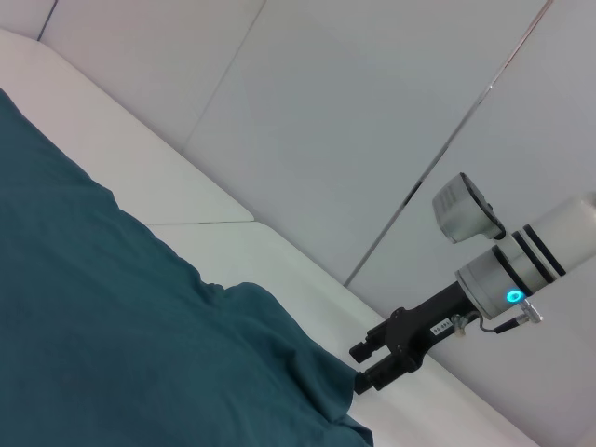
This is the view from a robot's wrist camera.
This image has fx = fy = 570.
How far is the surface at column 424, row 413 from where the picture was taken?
655 millimeters

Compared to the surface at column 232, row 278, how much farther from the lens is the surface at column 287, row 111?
249 millimeters

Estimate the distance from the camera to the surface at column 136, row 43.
1048 millimeters

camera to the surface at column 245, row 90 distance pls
958 millimeters

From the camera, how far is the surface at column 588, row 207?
492 millimeters

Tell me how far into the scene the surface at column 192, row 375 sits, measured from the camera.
461 millimeters

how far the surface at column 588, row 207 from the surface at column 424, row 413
301 millimeters

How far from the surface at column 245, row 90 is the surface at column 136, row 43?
249 millimeters

